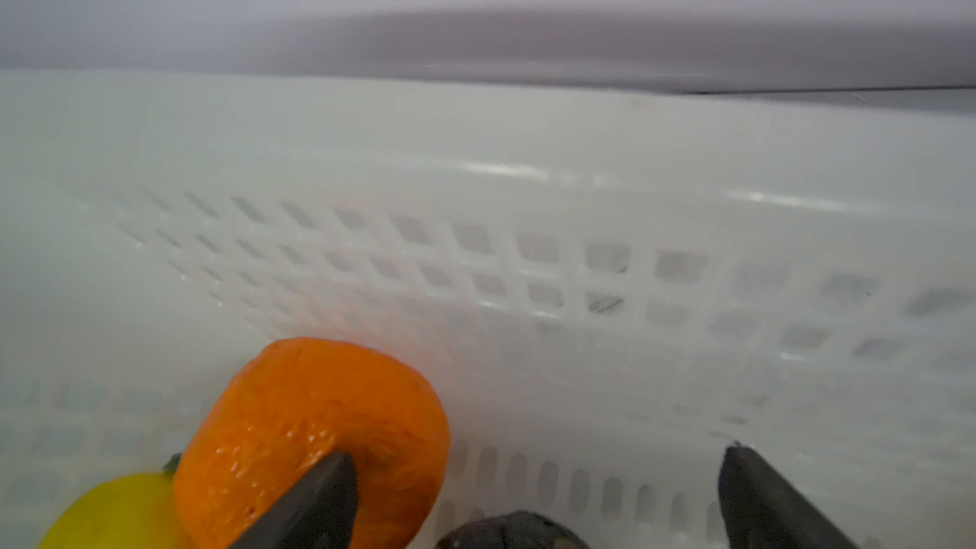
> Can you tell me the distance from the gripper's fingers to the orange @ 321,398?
~48 mm
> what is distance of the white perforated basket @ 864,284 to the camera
~60 mm
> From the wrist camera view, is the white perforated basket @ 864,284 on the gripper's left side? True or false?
false
